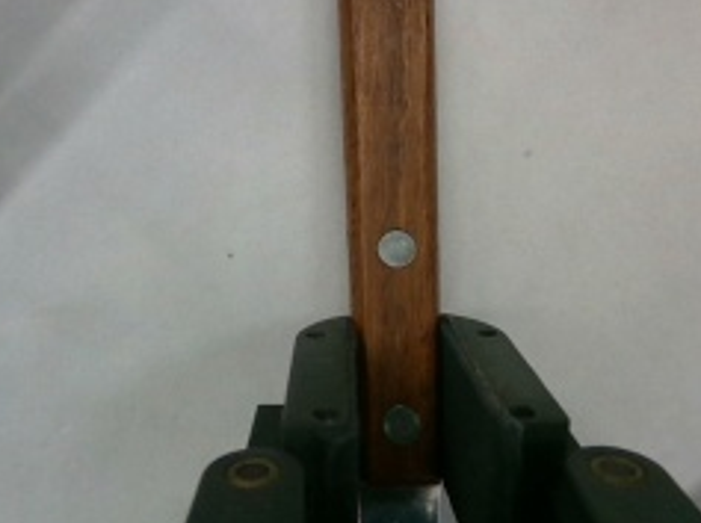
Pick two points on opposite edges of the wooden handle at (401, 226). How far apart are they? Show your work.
Physical span ≈ 1.2 cm
Edge pixels: (350, 228), (436, 226)
Apparent span = √((436 − 350)² + (228 − 226)²) = 86 px
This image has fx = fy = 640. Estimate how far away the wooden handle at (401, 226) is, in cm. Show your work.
Distance = focal length × physical span / apparent span = 640 × 1.2 / 86 = 8.9 cm
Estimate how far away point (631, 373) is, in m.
0.112
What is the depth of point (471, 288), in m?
0.112
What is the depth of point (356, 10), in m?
0.091
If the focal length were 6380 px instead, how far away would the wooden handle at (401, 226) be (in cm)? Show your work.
Distance = focal length × physical span / apparent span = 6380 × 1.2 / 86 = 89.0 cm
